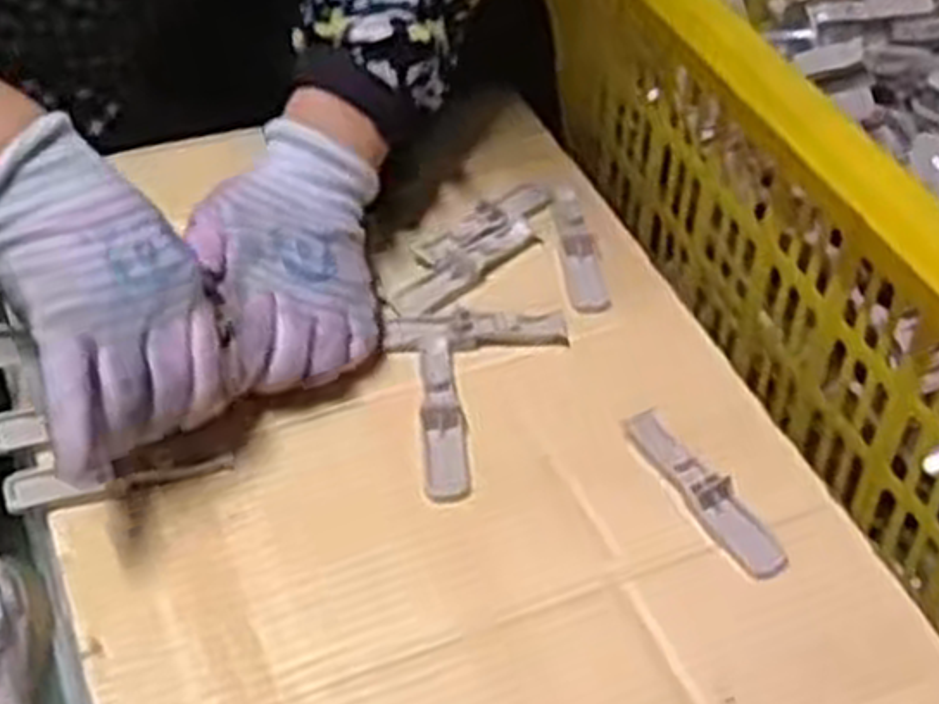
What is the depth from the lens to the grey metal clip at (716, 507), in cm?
63.7
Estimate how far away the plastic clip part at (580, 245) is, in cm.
76.2
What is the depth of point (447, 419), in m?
0.653
